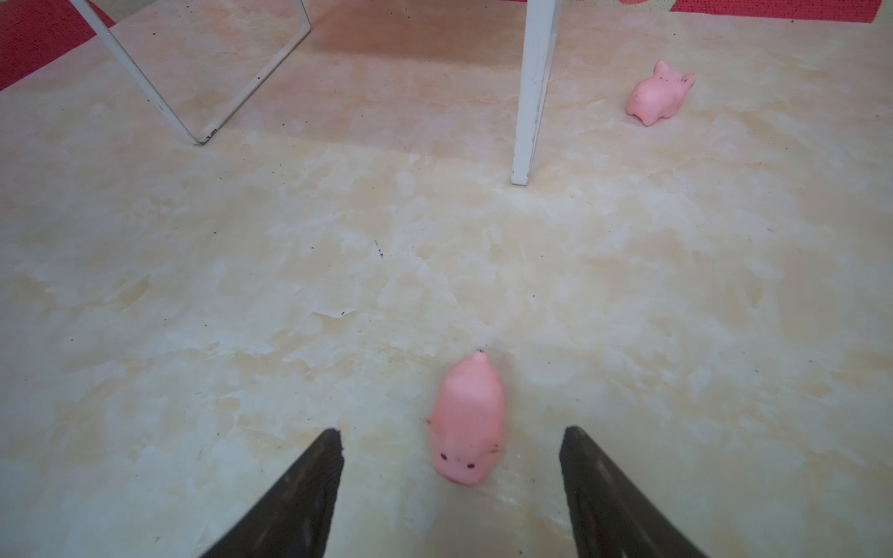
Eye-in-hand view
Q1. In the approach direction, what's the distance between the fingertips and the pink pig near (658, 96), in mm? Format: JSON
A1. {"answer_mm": 195}

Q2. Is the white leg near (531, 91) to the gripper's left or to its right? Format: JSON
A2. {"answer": "right"}

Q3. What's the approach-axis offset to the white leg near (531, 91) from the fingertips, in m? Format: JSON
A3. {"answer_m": 0.125}

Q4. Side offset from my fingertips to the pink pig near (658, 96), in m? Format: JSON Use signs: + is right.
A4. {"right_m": 0.157}

